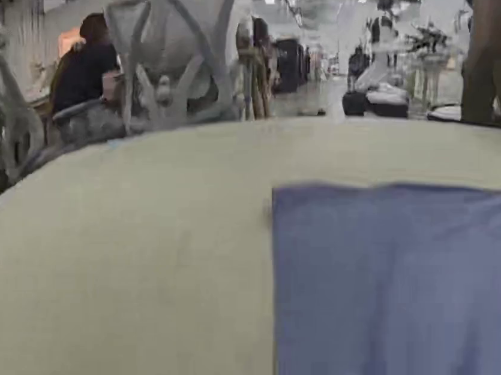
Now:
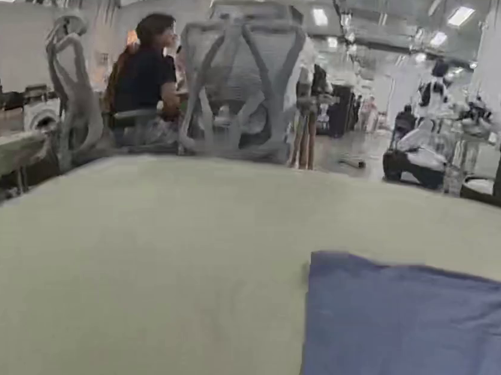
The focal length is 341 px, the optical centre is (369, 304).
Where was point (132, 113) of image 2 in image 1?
[71, 109]
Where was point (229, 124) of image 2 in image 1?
[172, 94]
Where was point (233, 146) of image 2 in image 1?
[181, 115]
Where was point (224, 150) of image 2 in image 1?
[172, 121]
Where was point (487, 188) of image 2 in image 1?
[455, 114]
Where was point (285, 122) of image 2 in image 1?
[231, 79]
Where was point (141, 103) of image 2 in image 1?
[81, 99]
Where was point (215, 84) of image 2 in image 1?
[151, 57]
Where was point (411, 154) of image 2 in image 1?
[370, 93]
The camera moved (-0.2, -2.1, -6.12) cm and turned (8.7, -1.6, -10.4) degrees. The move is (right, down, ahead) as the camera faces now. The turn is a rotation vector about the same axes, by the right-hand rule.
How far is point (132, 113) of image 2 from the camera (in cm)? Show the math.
Same point in image 1: (71, 109)
Lens distortion: too large to triangulate
Depth by eye ~ 110.3 cm
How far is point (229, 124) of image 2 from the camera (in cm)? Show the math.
Same point in image 1: (172, 94)
Lens distortion: too large to triangulate
Depth by eye ~ 111.7 cm
